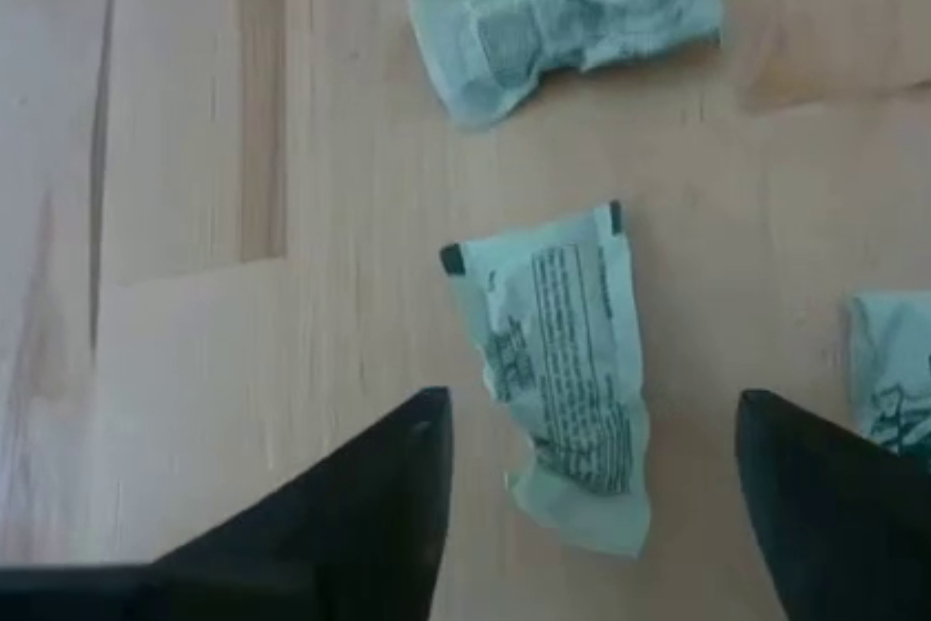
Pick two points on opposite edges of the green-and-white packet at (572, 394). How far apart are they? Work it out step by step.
Real size: about 5.5 cm
Edges: (529, 229), (614, 553)
Size in the image = sqrt((614 - 529)^2 + (553 - 229)^2) = 335 px
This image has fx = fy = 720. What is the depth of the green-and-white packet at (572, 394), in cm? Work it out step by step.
Depth = focal length * real size / size in the image = 720 * 5.5 / 335 = 11.8 cm
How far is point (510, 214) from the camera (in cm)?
13.0
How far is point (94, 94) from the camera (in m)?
0.157
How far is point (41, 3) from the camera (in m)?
0.166
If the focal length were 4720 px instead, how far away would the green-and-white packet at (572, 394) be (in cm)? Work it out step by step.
Depth = focal length * real size / size in the image = 4720 * 5.5 / 335 = 77.5 cm
